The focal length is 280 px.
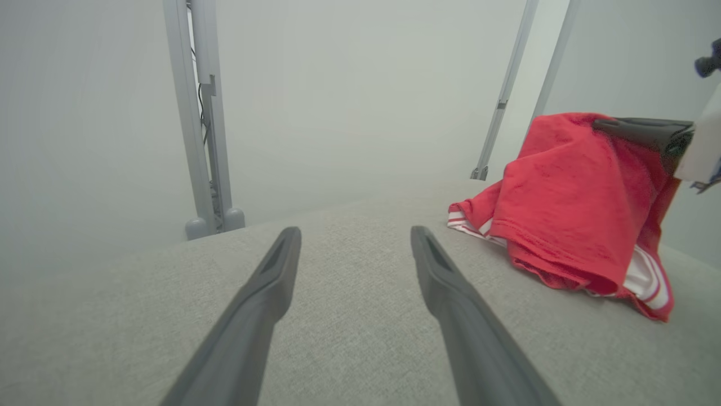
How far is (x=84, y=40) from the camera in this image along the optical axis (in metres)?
0.35

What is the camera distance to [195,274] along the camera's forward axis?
0.22 meters

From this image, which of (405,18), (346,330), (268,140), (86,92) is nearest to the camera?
(346,330)

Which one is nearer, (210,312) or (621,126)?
(210,312)

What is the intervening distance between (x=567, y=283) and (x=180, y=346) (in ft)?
1.00

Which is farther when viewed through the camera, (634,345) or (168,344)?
(634,345)

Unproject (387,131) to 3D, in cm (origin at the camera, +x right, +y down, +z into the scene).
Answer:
(7.2, -23.2, 76.0)

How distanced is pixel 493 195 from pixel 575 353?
18.1 centimetres

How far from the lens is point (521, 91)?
3.205 ft

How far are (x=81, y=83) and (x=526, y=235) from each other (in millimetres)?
599

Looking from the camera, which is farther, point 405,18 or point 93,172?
point 405,18

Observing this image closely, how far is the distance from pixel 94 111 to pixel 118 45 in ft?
0.33

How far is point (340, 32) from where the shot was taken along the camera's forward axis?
1.862 ft

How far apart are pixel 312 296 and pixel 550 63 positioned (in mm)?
1098

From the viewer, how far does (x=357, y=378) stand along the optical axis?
152 millimetres

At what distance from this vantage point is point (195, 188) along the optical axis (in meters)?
0.53

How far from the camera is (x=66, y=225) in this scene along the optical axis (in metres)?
0.42

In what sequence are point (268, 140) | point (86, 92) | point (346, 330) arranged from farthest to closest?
point (268, 140) → point (86, 92) → point (346, 330)

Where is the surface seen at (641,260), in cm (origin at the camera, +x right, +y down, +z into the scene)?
(25.5, 4.0, 24.1)

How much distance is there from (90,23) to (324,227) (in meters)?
0.42

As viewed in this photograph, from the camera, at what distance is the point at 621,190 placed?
253 mm

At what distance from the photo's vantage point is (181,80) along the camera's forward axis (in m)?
0.44

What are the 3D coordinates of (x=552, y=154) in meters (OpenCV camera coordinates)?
(0.202, -0.066, 0.288)
